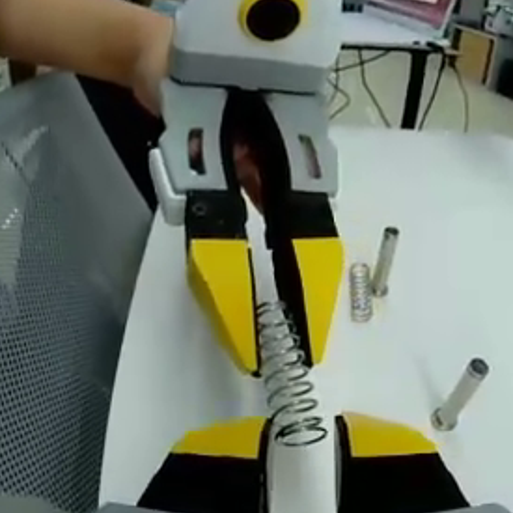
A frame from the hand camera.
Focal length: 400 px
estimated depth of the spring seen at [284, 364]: 12.6 centimeters
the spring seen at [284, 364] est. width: 1.5 centimeters
